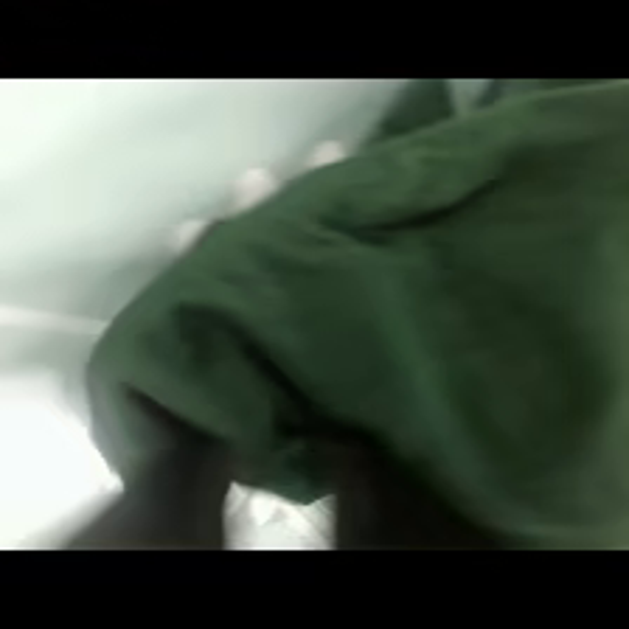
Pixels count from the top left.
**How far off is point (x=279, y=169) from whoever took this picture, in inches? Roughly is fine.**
about 7 inches

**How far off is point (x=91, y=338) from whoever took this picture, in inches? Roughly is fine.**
about 6 inches

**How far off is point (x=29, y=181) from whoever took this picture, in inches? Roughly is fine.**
about 6 inches

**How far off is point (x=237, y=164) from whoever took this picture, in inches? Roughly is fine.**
about 7 inches

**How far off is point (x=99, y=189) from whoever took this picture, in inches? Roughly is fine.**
about 6 inches

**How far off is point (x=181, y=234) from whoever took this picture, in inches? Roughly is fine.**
about 6 inches

